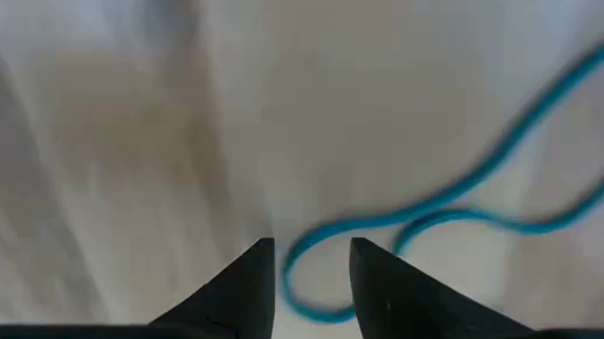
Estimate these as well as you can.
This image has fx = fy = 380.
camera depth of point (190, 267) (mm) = 115
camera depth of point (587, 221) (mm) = 136
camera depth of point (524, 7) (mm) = 97
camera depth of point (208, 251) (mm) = 114
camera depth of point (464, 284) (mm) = 141
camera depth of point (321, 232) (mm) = 118
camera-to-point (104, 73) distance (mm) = 86
